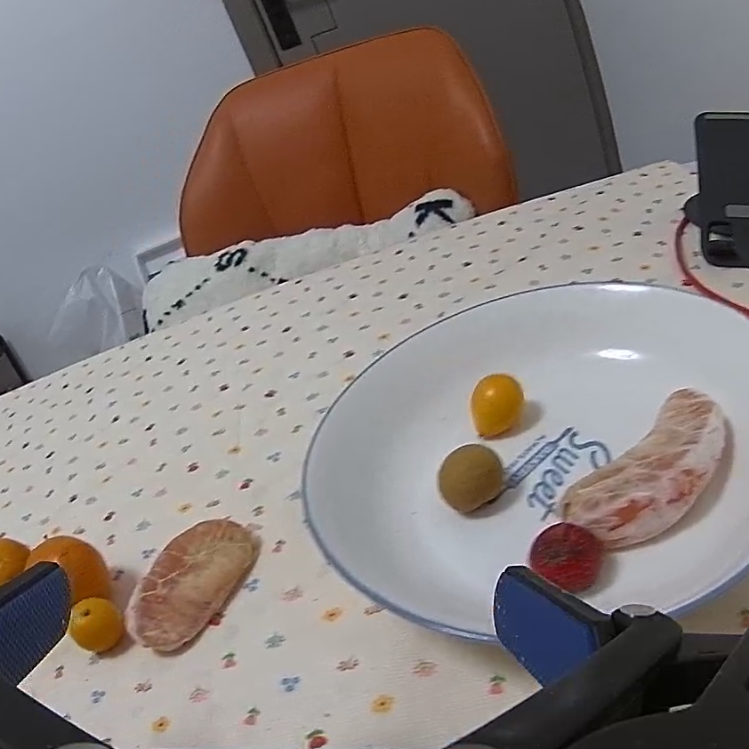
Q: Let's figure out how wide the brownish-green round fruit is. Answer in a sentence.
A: The brownish-green round fruit is roughly 28 millimetres across.
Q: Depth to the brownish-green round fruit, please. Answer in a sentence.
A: The estimated depth of the brownish-green round fruit from the camera is 251 millimetres.
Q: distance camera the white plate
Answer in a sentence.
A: The scene depth at the white plate is 290 millimetres.
